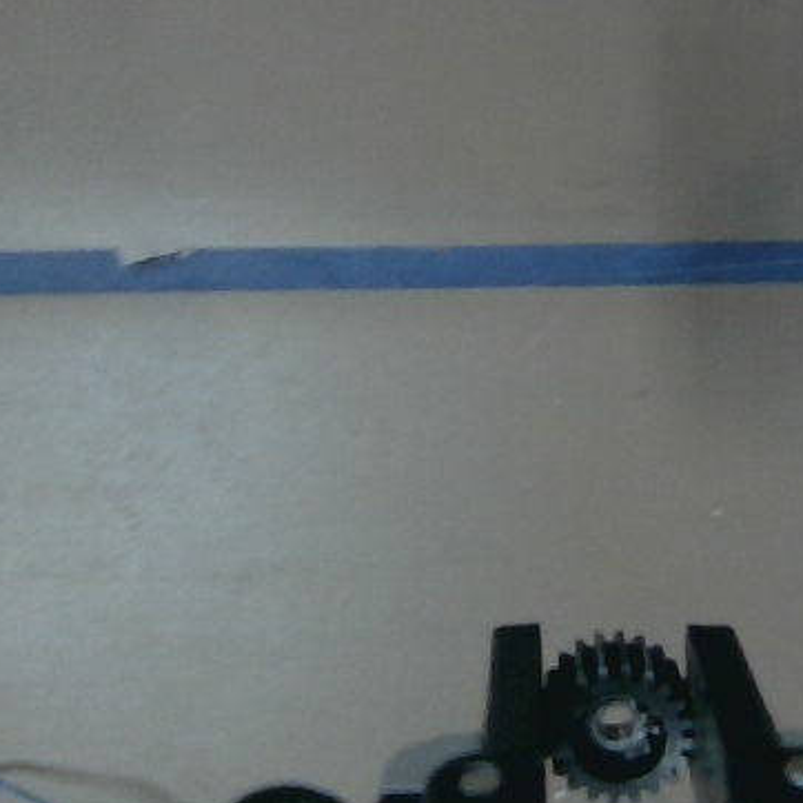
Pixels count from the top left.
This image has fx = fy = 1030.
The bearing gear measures 0.017 m across.
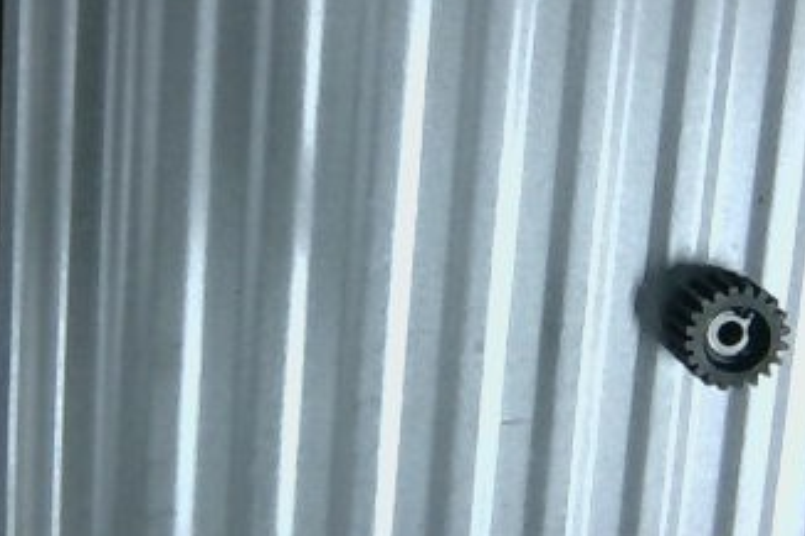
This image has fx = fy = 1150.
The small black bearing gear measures 0.023 m across.
